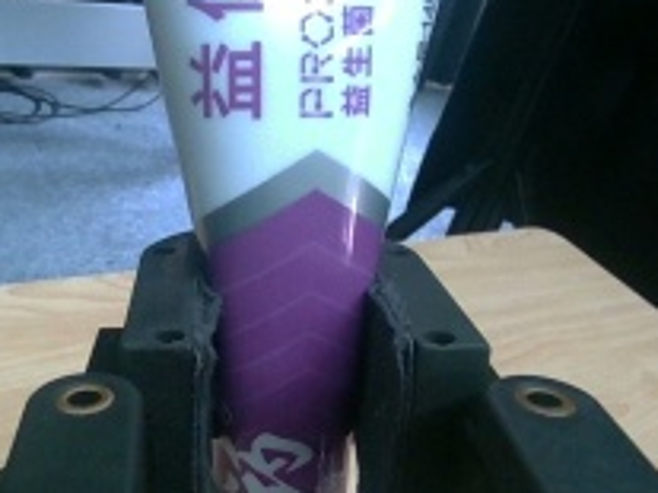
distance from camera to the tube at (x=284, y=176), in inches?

3.3in

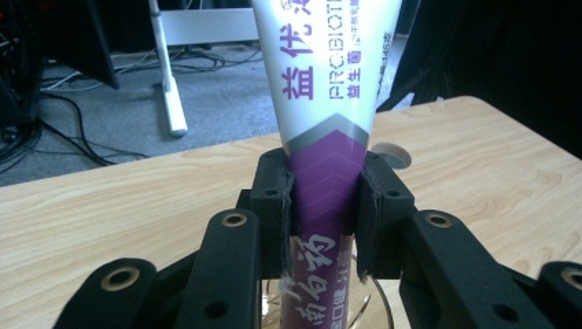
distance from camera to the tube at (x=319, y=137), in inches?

3.3in

